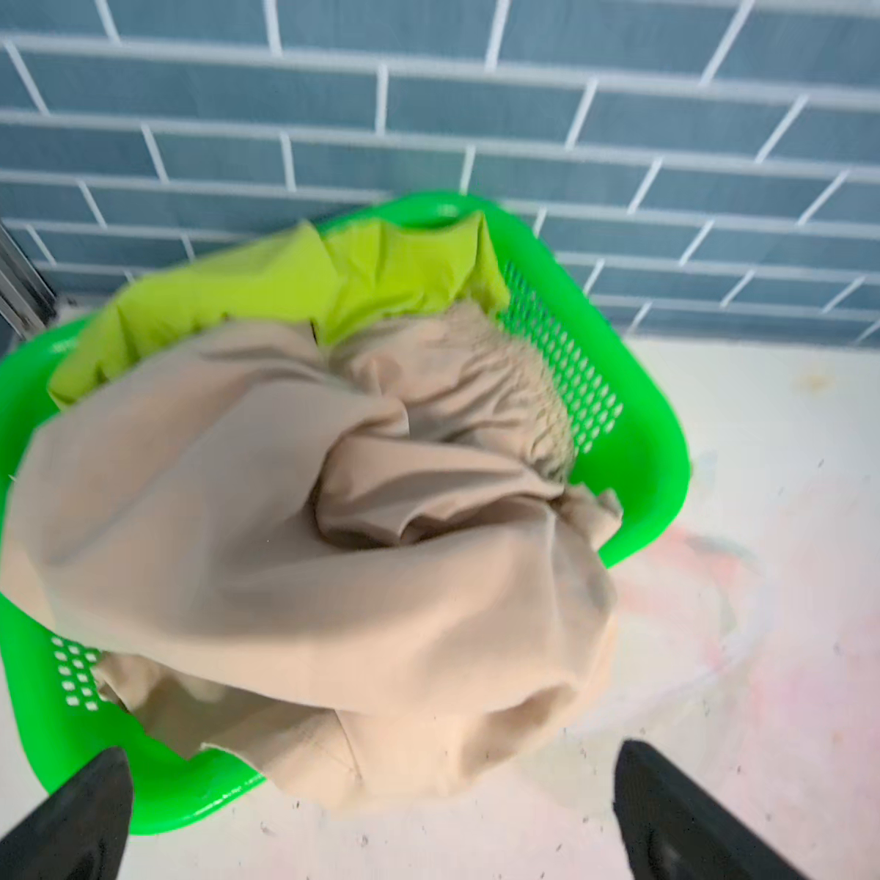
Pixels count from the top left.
(1) Find the left/right offset of the green shorts at 295,281 relative to the tips of the gripper.
[A] right 4.5 cm [B] left 4.5 cm
Solution: [B] left 4.5 cm
(2) Am I, at my fingertips, closer than 9 cm to the beige shorts at 295,570?
[A] No [B] Yes
Solution: [A] No
(3) How far should I advance the hand so its fingertips are level with the basket at 654,471?
[A] 11.8 cm [B] 19.4 cm
Solution: [B] 19.4 cm
(4) Along the gripper's forward direction, how far do the fingertips have left to the green shorts at 295,281?
[A] 55.7 cm [B] 27.0 cm
Solution: [B] 27.0 cm
(5) I need to line up with the basket at 654,471. How far sideways?
[A] left 16.8 cm [B] right 16.8 cm
Solution: [B] right 16.8 cm
